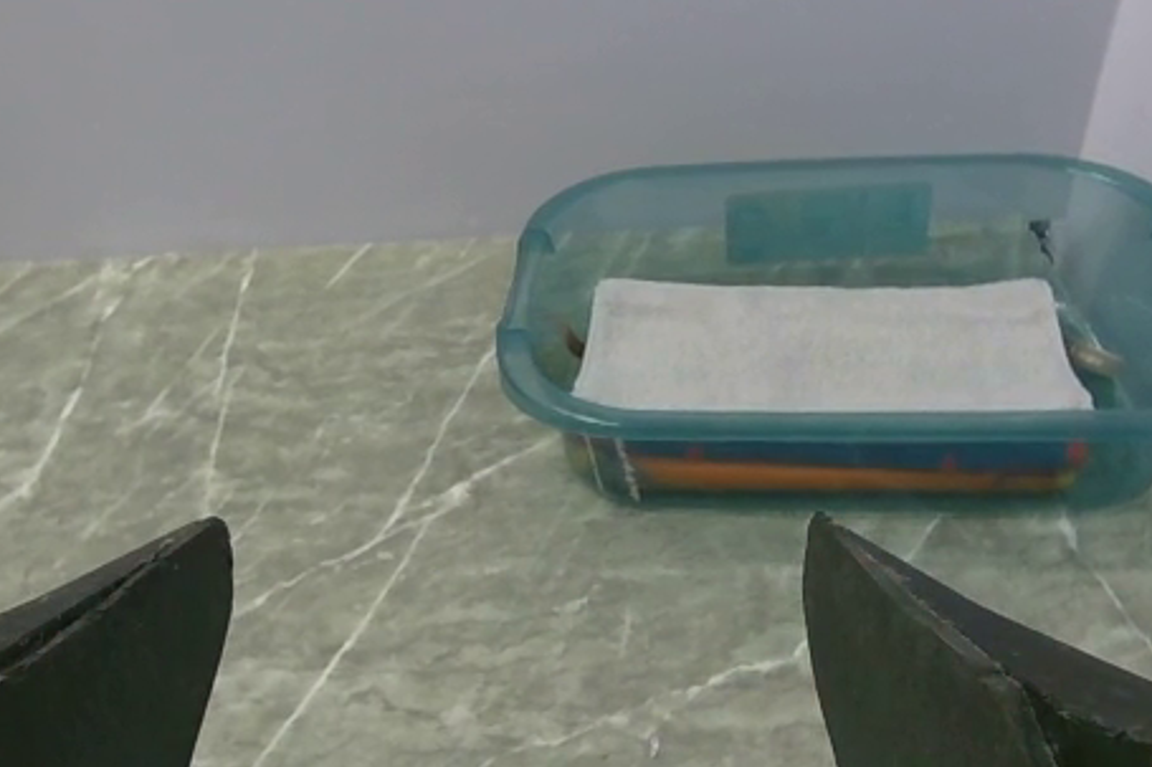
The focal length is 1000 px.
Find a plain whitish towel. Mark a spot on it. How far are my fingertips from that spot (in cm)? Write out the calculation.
Where the fingertips would meet: at (510, 548), depth ≈ 14.9 cm
Plain whitish towel: at (669, 345), depth ≈ 55.8 cm
Ahead = object depth - fingertip depth = 55.8 - 14.9 = 40.9 cm
Right of the fingertips ≈ 7.4 cm
Down from the fingertips ≈ -6.3 cm
Straight-line distance = √(ahead² + right² + down²) = √(40.9² + 7.4² + (-6.3)²) = 42.0 cm
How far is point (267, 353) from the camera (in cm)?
66.7
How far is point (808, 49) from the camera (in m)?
0.648
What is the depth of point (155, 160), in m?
0.735
